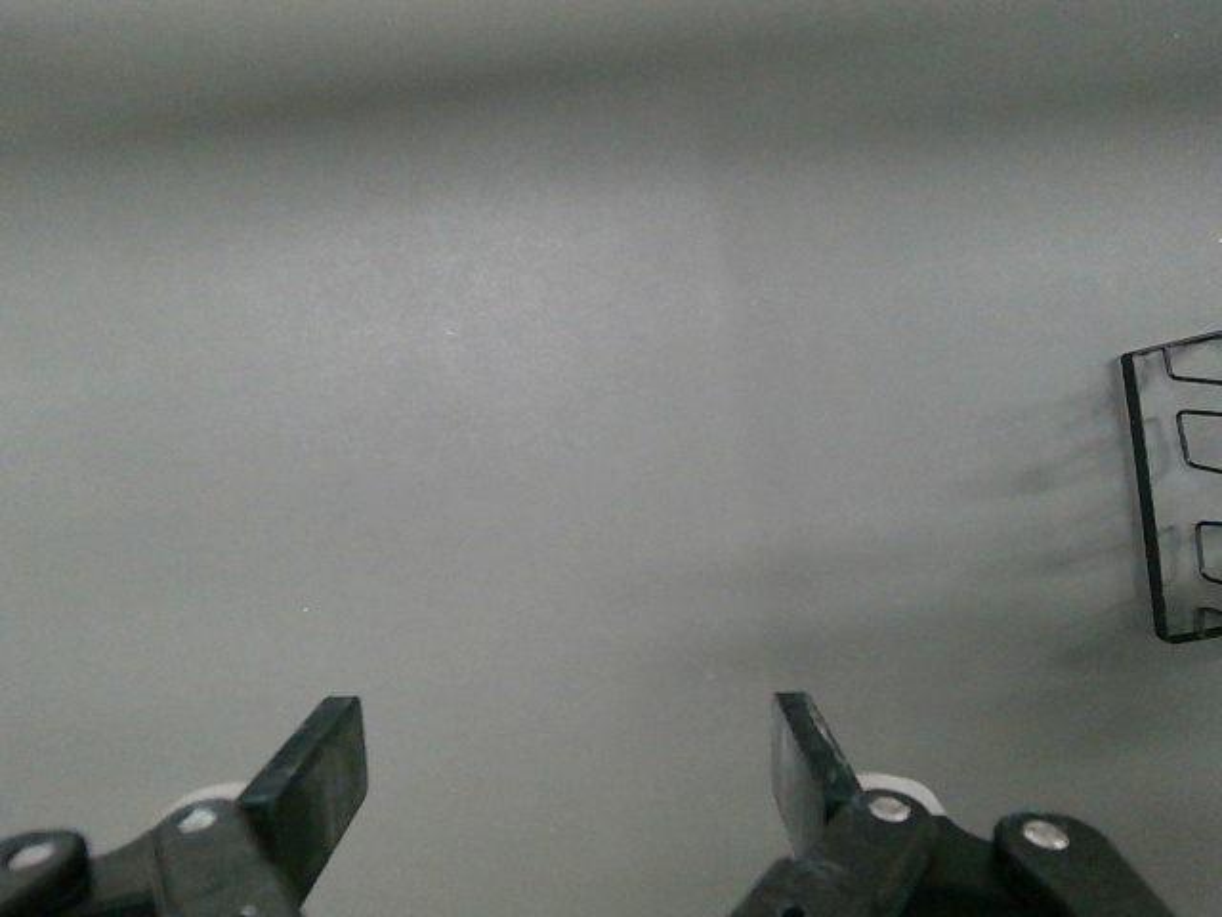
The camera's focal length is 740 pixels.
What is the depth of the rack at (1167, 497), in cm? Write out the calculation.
Physical size ≈ 23.1 cm
Edge pixels: (1170, 342), (1170, 642)
Size in the image = 642 - 342 = 300 px
Distance from the camera = focal length · physical size / size in the image = 740 · 23.1 / 300 = 57.0 cm
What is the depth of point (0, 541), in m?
0.593
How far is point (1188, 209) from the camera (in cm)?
54.2
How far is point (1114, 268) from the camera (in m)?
0.547
